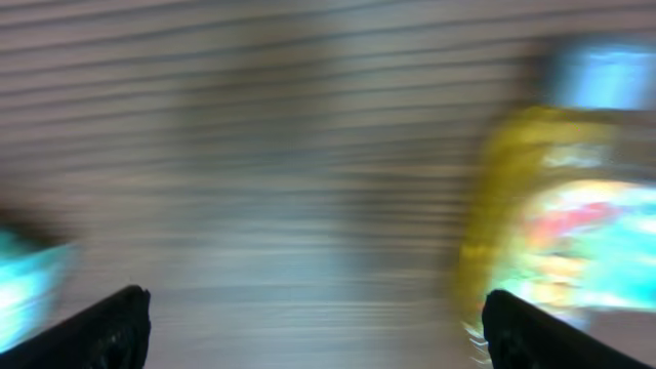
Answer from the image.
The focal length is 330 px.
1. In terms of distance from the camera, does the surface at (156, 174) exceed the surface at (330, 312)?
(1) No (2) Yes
(1)
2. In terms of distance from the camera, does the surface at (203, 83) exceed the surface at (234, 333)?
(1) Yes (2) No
(2)
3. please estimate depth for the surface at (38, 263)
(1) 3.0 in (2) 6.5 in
(2)
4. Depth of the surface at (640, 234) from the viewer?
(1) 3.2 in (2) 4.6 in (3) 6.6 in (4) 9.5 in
(3)
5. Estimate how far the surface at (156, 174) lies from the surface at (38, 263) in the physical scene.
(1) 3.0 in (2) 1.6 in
(1)
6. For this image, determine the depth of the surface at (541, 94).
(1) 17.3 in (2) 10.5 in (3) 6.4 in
(3)
